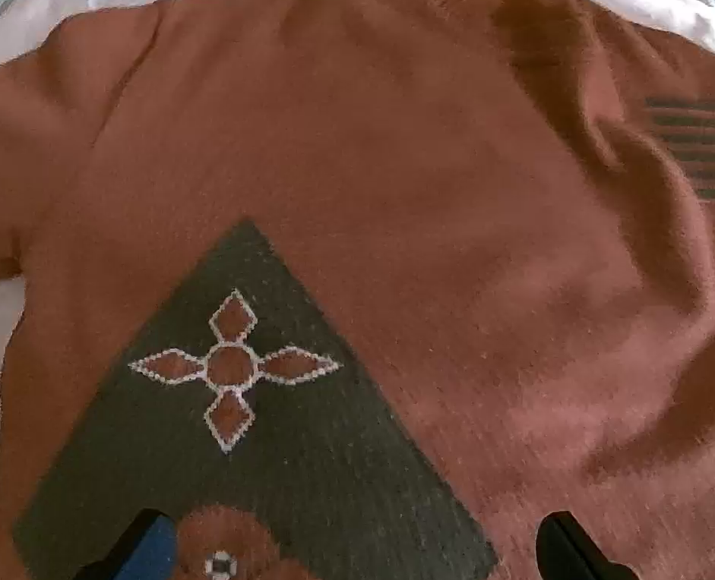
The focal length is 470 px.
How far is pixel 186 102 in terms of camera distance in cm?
24.0

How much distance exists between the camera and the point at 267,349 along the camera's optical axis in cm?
17.6

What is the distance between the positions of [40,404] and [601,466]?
0.771 ft

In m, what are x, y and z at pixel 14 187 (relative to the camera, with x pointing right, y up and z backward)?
(-0.202, 0.073, -0.222)

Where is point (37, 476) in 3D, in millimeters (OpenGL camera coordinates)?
(-131, -68, -147)

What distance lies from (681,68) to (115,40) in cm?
41.3

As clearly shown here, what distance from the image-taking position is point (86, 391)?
166 millimetres

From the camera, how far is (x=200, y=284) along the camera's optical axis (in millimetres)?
190

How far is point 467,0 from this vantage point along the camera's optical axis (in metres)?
0.264

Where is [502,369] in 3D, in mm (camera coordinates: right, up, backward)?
(57, -30, -175)

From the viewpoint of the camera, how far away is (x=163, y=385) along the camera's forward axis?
6.63 inches

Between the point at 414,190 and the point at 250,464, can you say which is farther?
the point at 414,190

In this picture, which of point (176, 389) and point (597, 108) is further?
point (597, 108)

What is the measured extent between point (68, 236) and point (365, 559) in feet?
0.653

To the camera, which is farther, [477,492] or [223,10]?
[223,10]

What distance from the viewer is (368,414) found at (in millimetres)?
166

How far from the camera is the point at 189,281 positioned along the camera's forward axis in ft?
0.626

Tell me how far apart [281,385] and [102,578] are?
10.6cm

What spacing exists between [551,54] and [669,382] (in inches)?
8.49

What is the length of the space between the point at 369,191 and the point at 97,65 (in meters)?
0.205

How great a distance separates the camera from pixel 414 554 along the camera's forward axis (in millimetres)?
140
